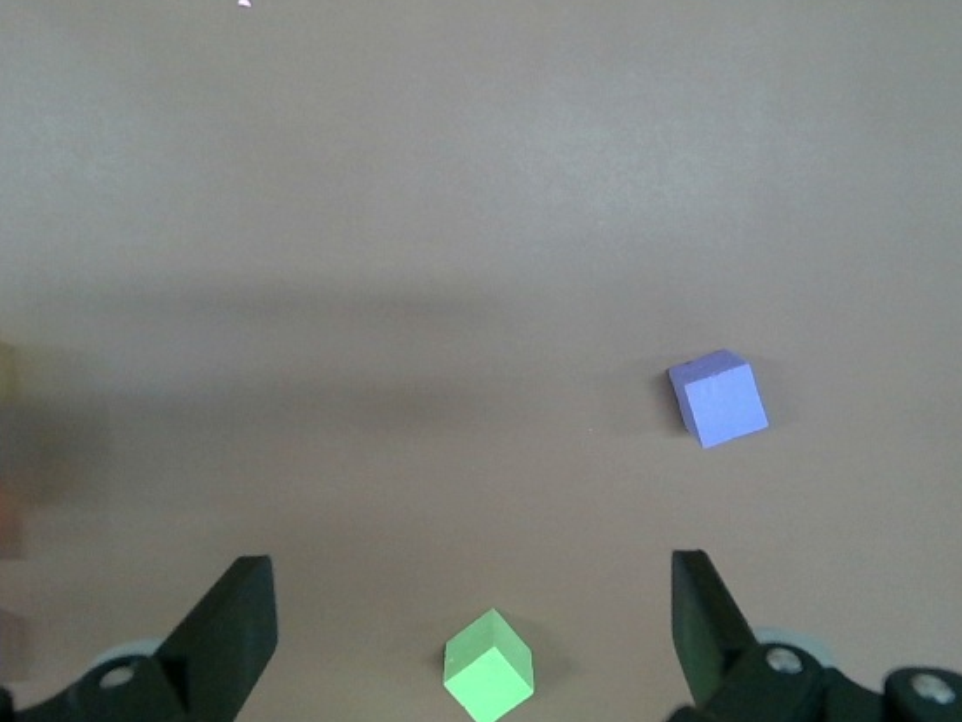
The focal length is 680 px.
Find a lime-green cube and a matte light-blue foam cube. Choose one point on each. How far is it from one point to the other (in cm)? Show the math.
Lime-green cube: pixel (490, 677), depth ~ 60.2 cm
Matte light-blue foam cube: pixel (715, 386), depth ~ 56.4 cm
Difference in the image plane ~ 32.7 cm
Depth difference = 60.2 - 56.4 = 3.8 cm
Distance = sqrt(difference in the image plane**2 + depth difference**2) = sqrt(32.7**2 + 3.8**2) = 32.9 cm
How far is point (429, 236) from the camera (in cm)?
60.0
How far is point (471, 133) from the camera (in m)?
0.587
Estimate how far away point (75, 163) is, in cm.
58.5
